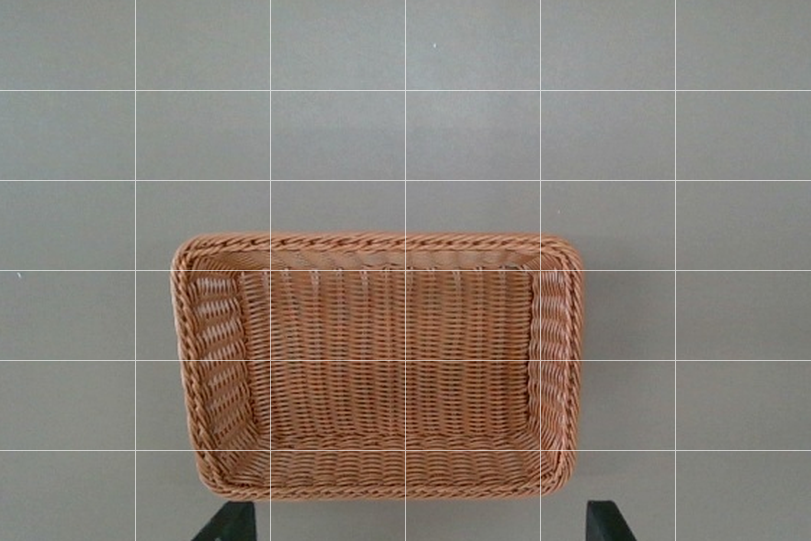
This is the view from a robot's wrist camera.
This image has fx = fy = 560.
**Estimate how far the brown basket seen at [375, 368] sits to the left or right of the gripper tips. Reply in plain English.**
Relative to the jaws, the side-to-side position of the brown basket seen at [375, 368] is 2.7 inches to the left.

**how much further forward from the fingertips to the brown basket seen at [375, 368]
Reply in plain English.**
Along where the gripper points, the separation between its tips and the brown basket seen at [375, 368] is 14.8 inches.

